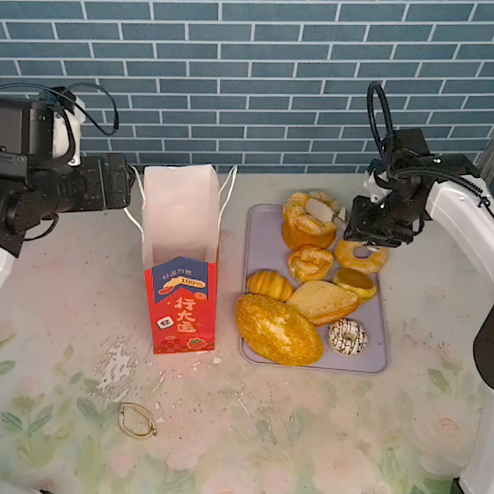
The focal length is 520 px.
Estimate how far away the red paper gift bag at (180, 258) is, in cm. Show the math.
Real size ≈ 34.7 cm
Endpoints: (180, 161), (180, 355)
Size in pixels = 355 - 161 = 194 px
Depth = focal length * real size / size in pixels = 520 * 34.7 / 194 = 93.0 cm
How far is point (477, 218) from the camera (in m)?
0.610
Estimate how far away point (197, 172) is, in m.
0.895
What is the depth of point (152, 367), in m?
0.939
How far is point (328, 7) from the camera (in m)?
0.960
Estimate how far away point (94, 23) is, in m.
0.983
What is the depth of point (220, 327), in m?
0.976
